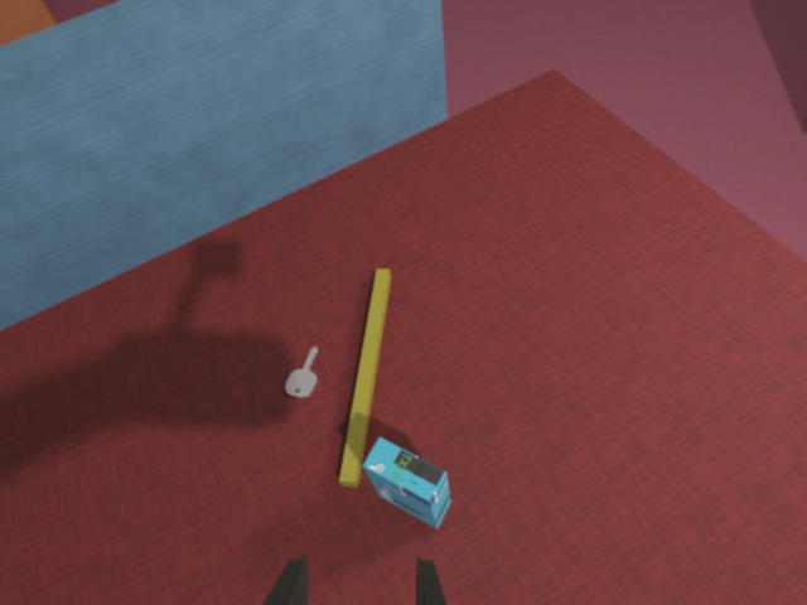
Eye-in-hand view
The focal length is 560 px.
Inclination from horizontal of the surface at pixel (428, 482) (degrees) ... 0°
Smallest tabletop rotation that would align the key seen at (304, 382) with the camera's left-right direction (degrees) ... 74°
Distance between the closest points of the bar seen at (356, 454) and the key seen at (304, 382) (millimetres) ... 38 mm
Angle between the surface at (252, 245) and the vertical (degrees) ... 90°
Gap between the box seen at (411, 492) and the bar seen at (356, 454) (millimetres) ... 18 mm
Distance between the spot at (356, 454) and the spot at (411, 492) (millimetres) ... 90 mm
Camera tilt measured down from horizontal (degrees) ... 56°
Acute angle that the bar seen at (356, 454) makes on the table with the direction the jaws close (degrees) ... 84°
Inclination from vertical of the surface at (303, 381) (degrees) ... 90°
